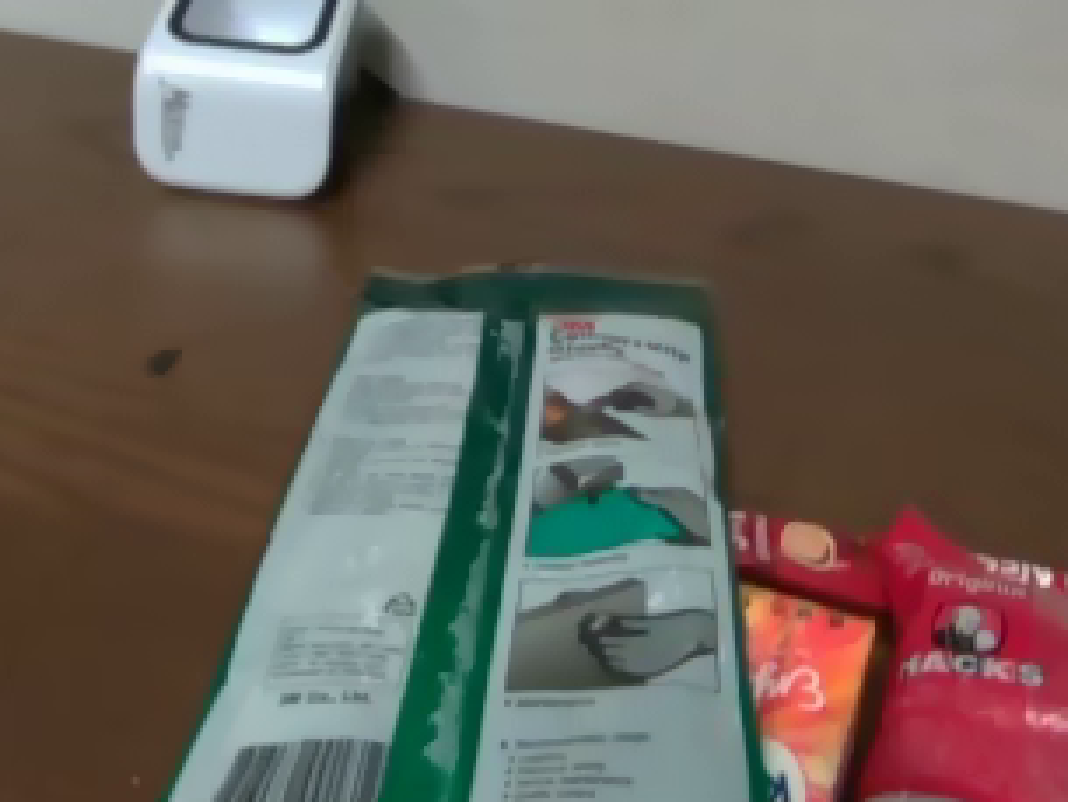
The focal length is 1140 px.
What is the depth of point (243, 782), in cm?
25.2
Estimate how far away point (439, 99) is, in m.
0.642
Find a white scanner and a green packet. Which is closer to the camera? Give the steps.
White scanner: pixel (246, 50), depth ≈ 50.1 cm
Green packet: pixel (470, 751), depth ≈ 25.4 cm
Compare the depths: 25.4 < 50.1
Closer to the camera: green packet
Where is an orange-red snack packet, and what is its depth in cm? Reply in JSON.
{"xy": [807, 635], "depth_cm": 28.7}
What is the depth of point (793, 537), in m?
0.342
